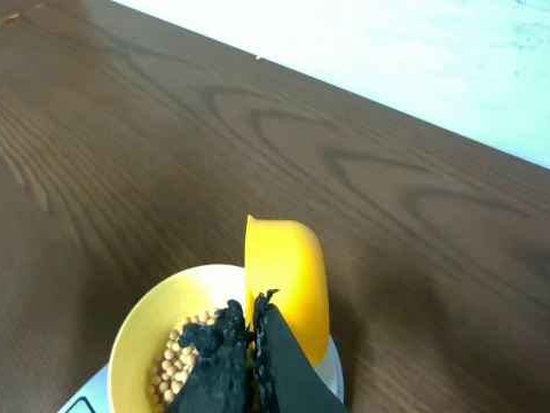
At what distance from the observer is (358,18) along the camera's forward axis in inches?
15.85

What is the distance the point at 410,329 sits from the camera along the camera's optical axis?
0.991 ft

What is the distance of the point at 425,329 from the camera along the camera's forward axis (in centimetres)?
30.2

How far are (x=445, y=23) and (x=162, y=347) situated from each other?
367mm

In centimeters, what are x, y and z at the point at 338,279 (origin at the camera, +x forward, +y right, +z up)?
(33.0, 5.4, -6.3)

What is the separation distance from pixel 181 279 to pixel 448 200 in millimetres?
268

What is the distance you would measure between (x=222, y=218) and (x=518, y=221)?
272mm

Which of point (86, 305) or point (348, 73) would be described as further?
point (348, 73)

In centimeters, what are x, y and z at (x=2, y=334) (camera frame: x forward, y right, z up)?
(31.2, -24.6, -11.6)

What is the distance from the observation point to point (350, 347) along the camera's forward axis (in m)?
0.296

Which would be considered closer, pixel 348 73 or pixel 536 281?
pixel 536 281

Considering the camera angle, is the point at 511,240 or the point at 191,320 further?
the point at 511,240

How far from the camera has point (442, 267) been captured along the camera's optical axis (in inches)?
13.07

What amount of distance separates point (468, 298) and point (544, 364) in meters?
0.061

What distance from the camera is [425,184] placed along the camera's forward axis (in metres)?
0.386

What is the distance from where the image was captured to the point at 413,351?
0.958 feet

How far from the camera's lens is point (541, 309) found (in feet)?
1.010

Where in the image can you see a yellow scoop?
[284,275]
